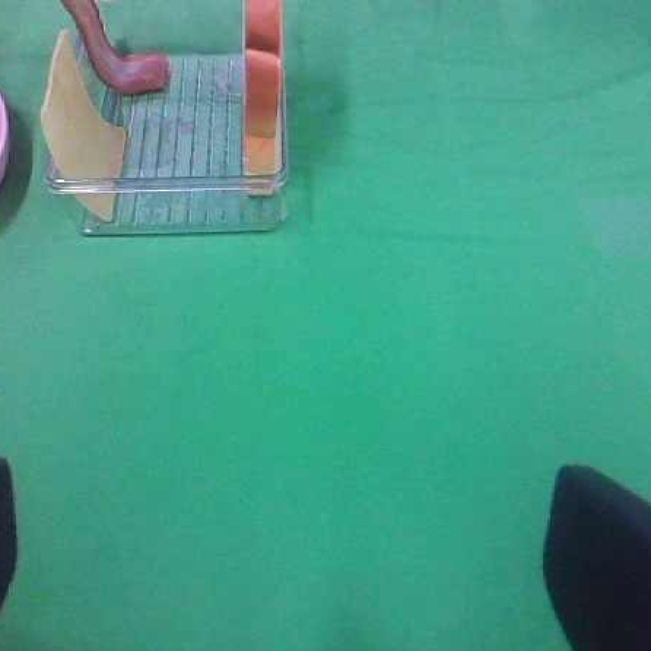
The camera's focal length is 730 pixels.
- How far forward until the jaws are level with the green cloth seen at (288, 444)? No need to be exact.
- 21 cm in the pointing direction.
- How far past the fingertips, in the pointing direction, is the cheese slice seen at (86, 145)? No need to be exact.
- About 34 cm.
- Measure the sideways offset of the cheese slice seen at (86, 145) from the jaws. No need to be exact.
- Just about 11 cm left.
